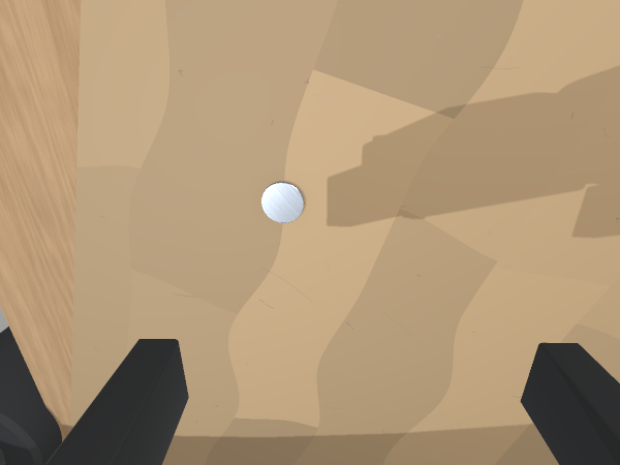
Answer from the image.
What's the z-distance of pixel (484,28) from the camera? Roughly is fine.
13 cm.
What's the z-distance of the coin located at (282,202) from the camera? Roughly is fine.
16 cm.
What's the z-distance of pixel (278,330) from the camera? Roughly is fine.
20 cm.
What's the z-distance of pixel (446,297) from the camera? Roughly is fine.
18 cm.
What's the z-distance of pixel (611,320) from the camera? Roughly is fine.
18 cm.
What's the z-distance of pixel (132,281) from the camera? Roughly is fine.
19 cm.
